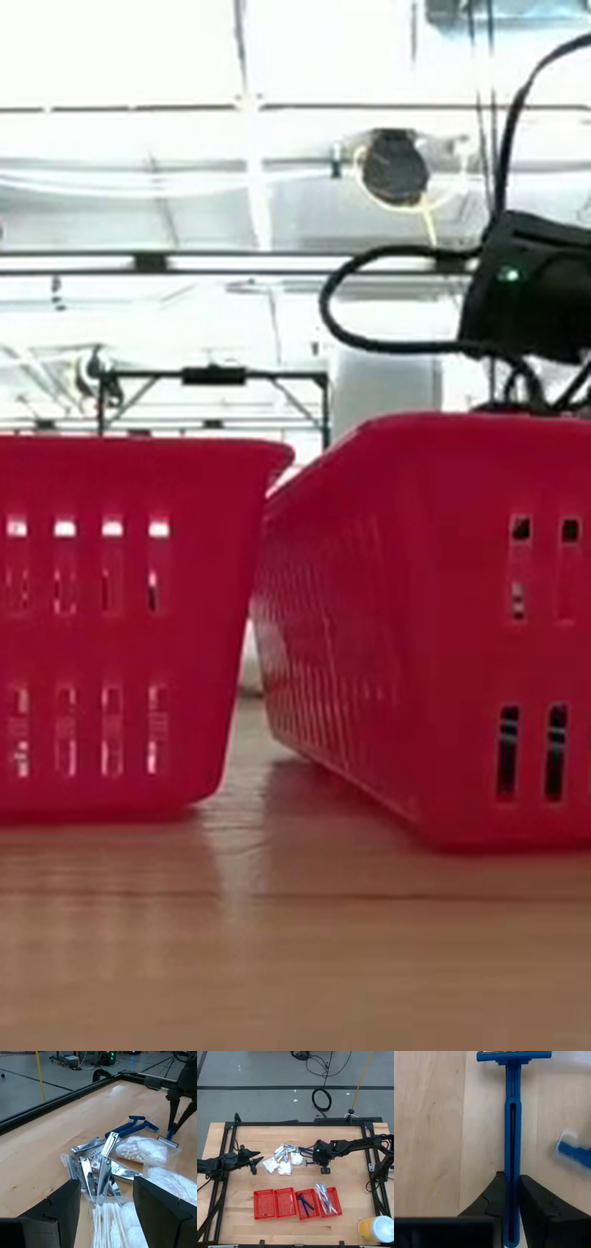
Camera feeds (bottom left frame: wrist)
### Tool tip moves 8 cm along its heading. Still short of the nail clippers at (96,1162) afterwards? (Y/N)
Y

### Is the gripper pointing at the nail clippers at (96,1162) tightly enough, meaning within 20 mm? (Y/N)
N

